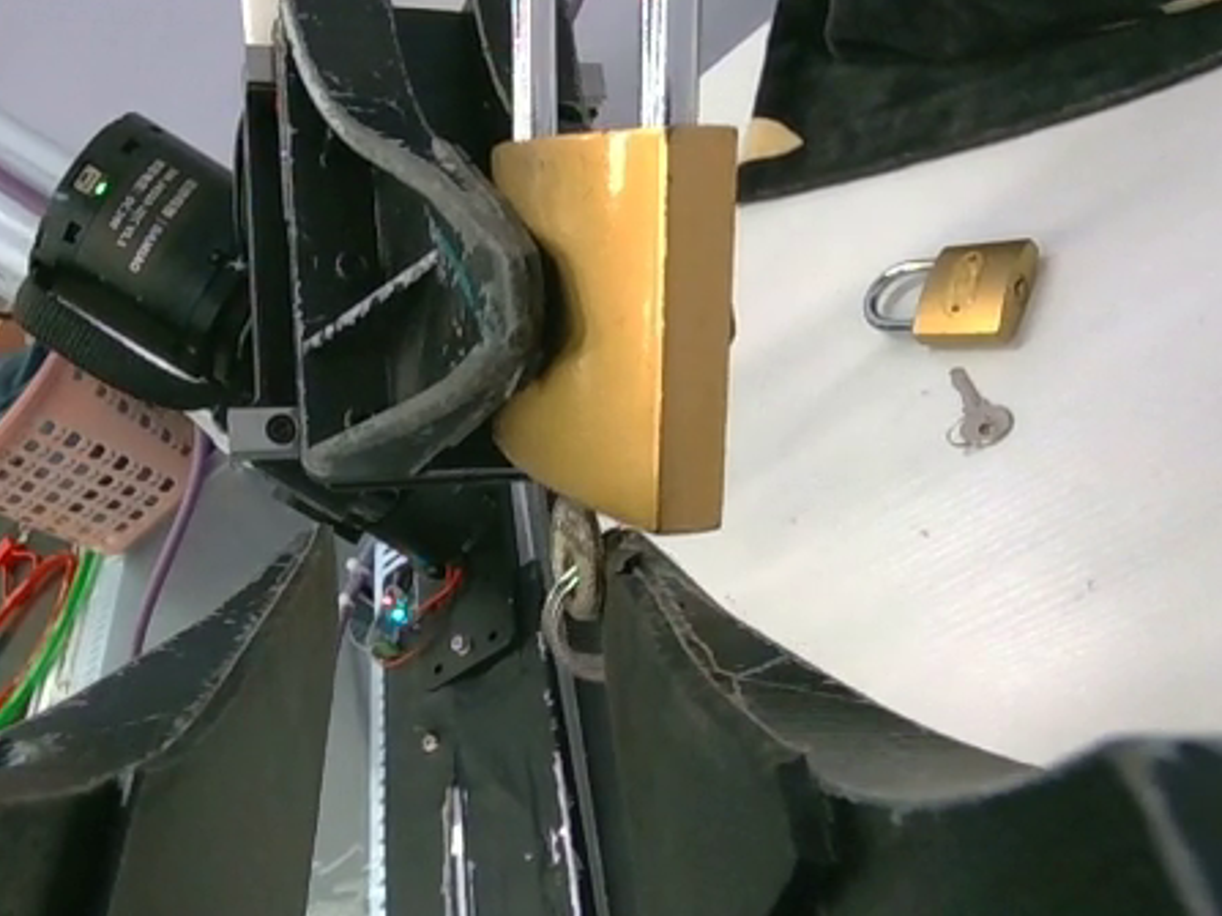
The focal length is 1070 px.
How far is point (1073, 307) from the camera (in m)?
0.429
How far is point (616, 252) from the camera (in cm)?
12.0
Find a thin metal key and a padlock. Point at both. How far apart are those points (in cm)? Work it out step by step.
Thin metal key: at (985, 422), depth ≈ 43.0 cm
Padlock: at (971, 302), depth ≈ 44.6 cm
Difference in the image plane ≈ 5.1 cm
Depth difference = 44.6 − 43.0 = 1.6 cm
Straight-line distance = √(difference in the image plane² + depth difference²) = √(5.1² + 1.6²) = 5.3 cm
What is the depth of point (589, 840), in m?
0.466
